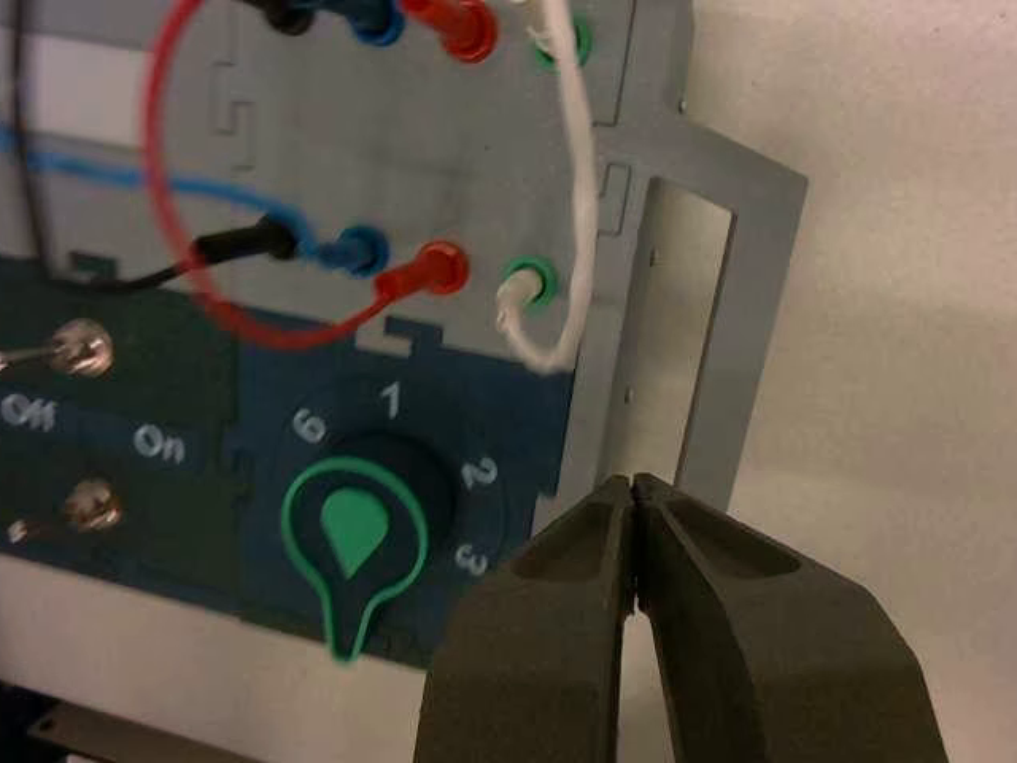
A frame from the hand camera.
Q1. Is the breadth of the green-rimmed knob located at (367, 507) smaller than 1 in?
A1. no

